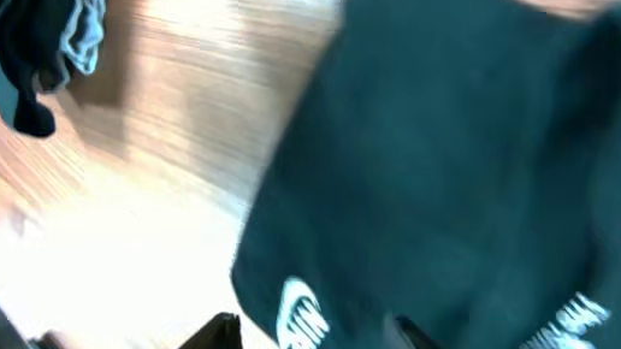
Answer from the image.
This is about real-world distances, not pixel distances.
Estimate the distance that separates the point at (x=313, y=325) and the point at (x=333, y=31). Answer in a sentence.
It comes to 5.2 inches.

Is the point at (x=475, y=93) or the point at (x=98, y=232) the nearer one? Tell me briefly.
Should be the point at (x=475, y=93).

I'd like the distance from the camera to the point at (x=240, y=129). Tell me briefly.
Depth: 8.6 inches.

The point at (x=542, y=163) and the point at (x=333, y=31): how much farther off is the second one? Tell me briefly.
Looks like 2.1 inches.

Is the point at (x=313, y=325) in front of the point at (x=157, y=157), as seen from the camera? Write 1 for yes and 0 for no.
1

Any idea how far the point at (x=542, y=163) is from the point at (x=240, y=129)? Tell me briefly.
5.9 inches

